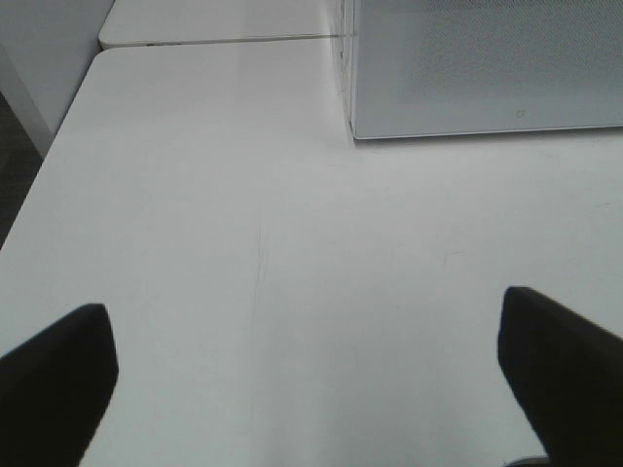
**Question:** Measure how far point [75, 398] and point [160, 322] are from each other. Give it in cm. Tell me briefly.
**Answer:** distance from point [75, 398] to point [160, 322] is roughly 31.5 cm

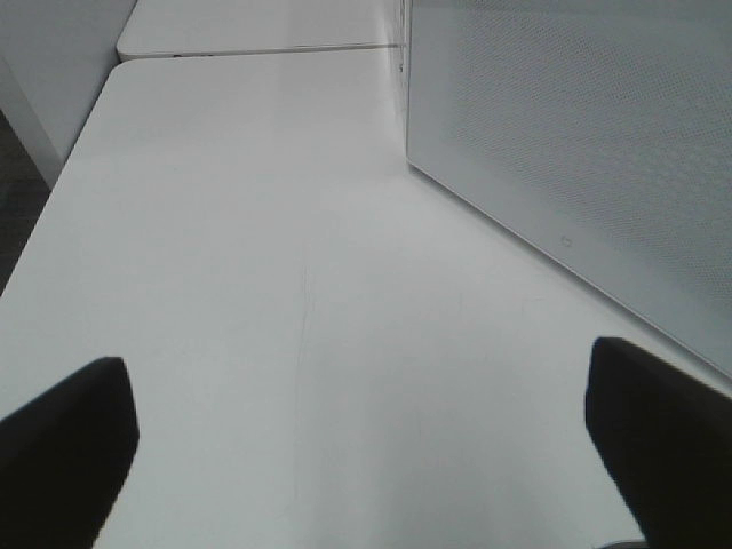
**Question:** Measure how far point [717, 315] and point [520, 501] are from each other. Give it in cm. Tell me briefly.
**Answer:** distance from point [717, 315] to point [520, 501] is roughly 17.9 cm

